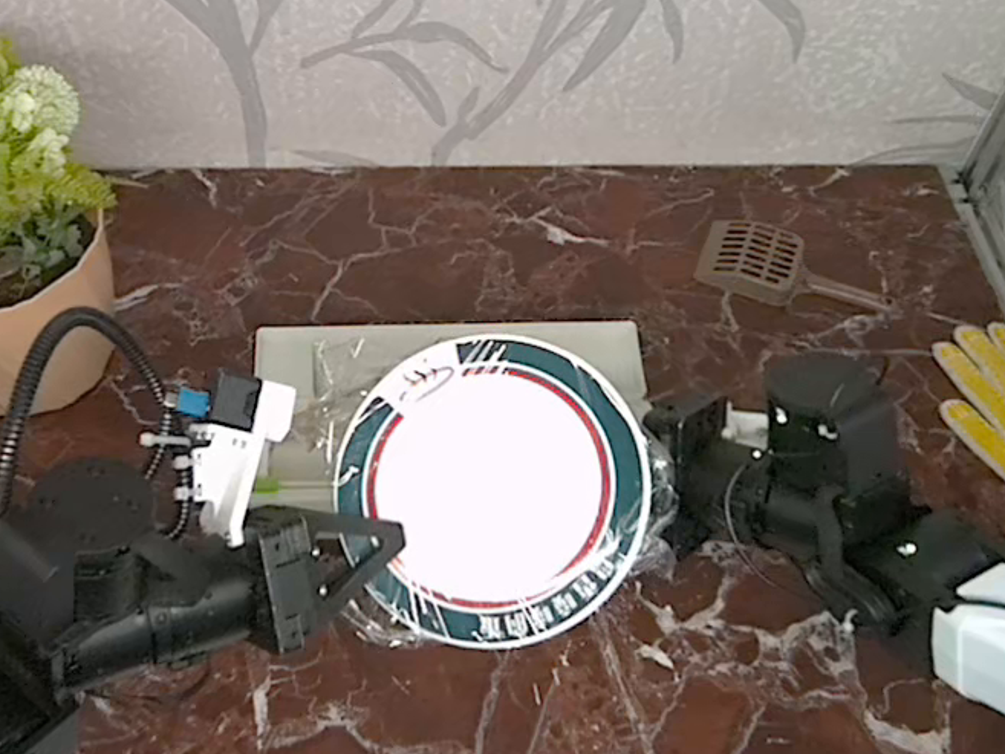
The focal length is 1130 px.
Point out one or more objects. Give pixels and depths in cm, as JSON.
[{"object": "brown slotted spatula", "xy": [753, 259], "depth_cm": 113.2}]
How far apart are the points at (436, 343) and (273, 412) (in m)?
0.101
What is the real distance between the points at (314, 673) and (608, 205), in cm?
58.7
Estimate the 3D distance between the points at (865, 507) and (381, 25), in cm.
68.9
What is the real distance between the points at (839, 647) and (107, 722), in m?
0.577
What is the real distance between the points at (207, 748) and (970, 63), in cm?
99.1
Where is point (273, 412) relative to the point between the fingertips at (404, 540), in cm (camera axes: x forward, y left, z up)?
-3.7, 7.2, 7.8
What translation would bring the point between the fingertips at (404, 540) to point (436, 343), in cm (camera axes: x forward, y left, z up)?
-0.7, -1.8, 11.4
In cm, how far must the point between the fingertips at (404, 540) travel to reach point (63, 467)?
21.1
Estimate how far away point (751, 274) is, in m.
1.114
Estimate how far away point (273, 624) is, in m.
0.562
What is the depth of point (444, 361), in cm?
64.1
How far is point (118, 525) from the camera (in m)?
0.505
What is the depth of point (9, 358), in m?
0.948
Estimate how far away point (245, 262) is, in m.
1.158
